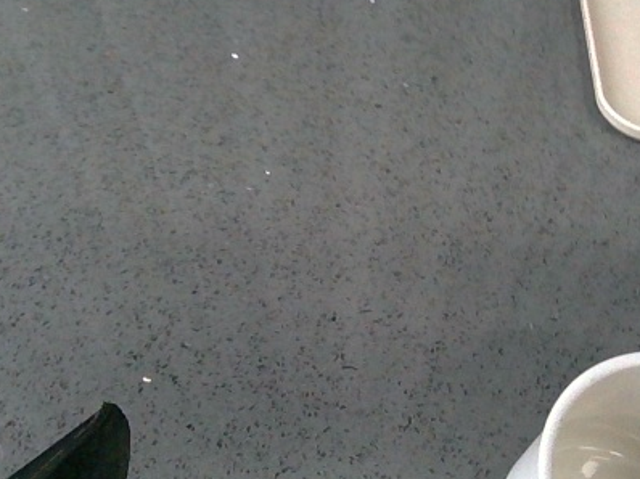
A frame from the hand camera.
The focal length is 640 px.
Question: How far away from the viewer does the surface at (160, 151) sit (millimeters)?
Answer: That's 389 millimeters.

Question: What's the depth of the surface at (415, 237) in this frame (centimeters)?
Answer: It's roughly 34.5 centimeters from the lens.

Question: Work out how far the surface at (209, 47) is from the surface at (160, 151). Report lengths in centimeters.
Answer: Roughly 9.8 centimeters in a straight line.

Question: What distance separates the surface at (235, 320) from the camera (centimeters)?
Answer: It's roughly 31.8 centimeters from the lens.

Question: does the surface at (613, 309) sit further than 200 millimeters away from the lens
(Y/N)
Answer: Y.

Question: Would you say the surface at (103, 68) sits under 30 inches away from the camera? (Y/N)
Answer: Y.

